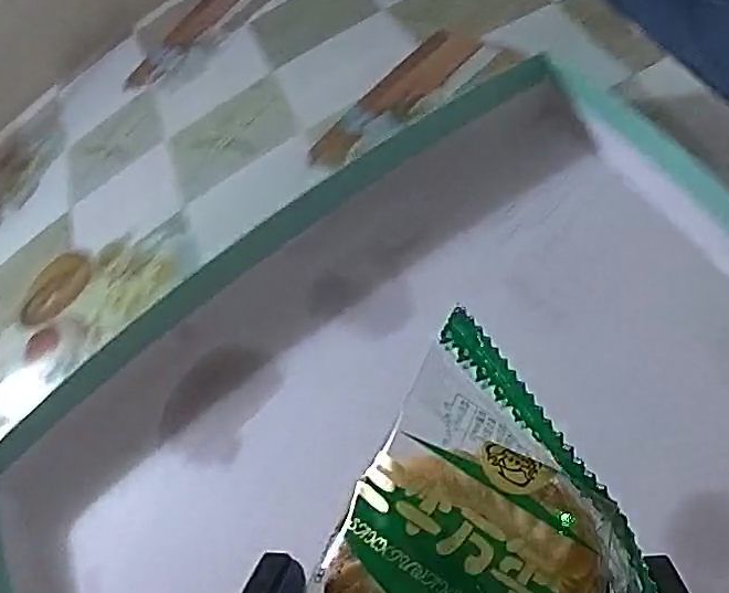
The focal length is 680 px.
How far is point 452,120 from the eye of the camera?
0.25 metres

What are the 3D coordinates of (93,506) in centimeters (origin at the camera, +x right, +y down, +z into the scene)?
(-11.1, 8.0, 24.8)

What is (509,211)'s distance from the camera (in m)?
0.24

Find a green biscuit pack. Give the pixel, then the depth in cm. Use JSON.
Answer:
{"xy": [478, 582], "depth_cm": 9.8}

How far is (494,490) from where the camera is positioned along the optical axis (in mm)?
105

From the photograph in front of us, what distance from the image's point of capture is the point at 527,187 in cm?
24.7

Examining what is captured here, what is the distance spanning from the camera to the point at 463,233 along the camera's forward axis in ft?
0.81

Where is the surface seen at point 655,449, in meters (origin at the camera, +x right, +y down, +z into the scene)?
(0.085, 0.044, 0.183)

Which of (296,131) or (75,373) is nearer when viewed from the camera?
(75,373)

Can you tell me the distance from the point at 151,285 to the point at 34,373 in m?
0.08

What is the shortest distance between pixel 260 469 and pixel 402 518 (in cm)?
13.2

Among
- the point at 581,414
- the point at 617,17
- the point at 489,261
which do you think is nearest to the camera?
the point at 581,414

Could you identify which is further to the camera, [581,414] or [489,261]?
[489,261]

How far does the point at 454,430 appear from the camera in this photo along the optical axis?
0.372ft

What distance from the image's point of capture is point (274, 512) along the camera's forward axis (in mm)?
218

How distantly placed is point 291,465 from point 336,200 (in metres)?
0.10

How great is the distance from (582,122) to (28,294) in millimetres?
283

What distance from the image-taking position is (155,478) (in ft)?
0.80
